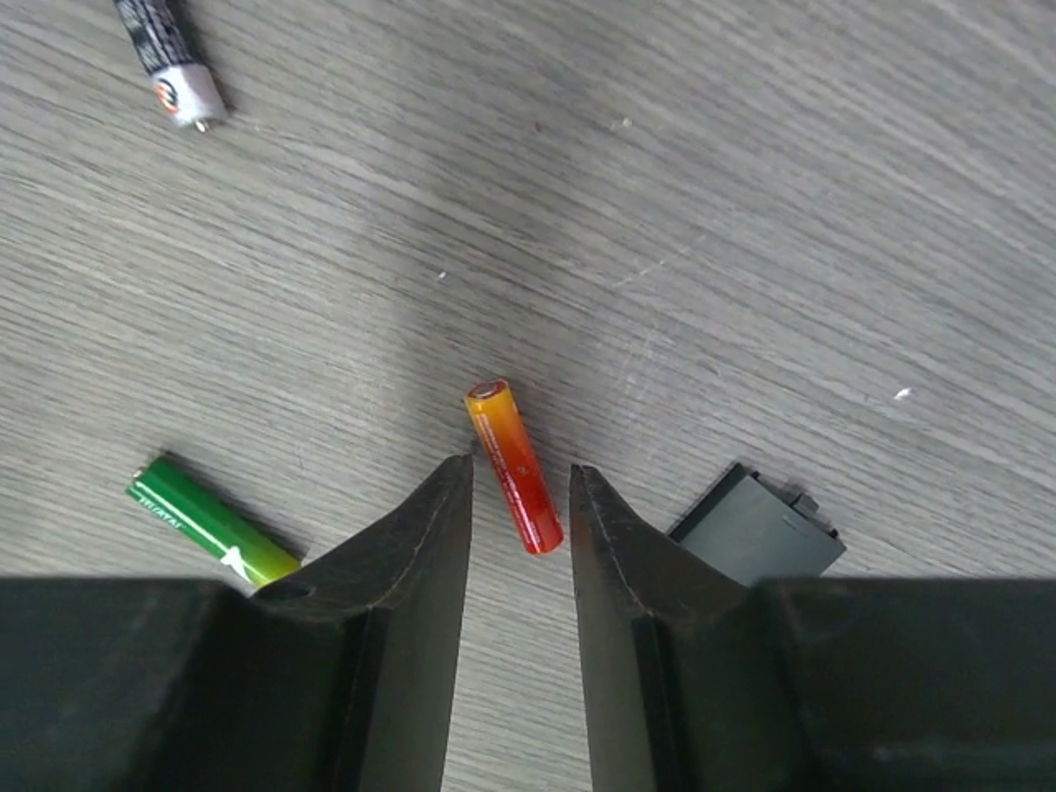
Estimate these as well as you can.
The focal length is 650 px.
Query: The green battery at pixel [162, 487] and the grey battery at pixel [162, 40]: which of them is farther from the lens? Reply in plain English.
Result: Seen from the camera, of the green battery at pixel [162, 487] and the grey battery at pixel [162, 40] the further one is the green battery.
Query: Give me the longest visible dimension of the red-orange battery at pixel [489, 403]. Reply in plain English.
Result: The length of the red-orange battery at pixel [489, 403] is about 4.3 cm.
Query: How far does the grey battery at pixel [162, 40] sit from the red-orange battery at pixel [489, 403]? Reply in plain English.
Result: The segment joining the red-orange battery at pixel [489, 403] and the grey battery at pixel [162, 40] has a length of 8.9 cm.
